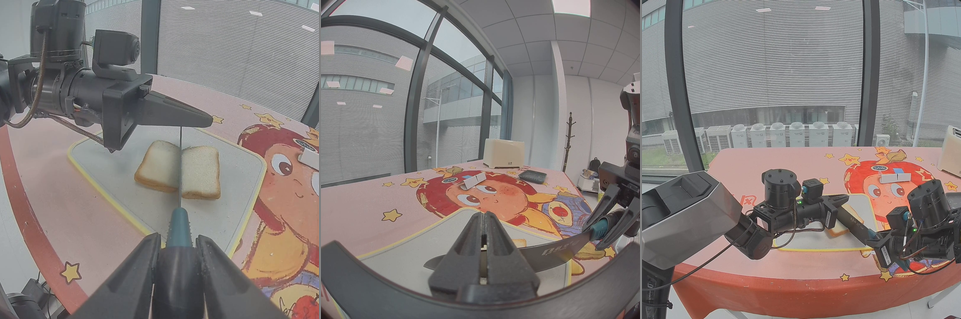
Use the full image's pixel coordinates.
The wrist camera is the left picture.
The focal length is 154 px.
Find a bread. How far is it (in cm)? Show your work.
Position in the image: (197, 172)
Edge pixels: (181, 172), (219, 172)
Size in the image = 219 - 181 = 38 px
Actual size: about 4.6 cm
Depth = focal length * actual size / size in the image = 154 * 4.6 / 38 = 18.6 cm
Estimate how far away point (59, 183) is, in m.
0.160
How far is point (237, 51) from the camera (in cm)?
96.5
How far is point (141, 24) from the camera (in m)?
1.083
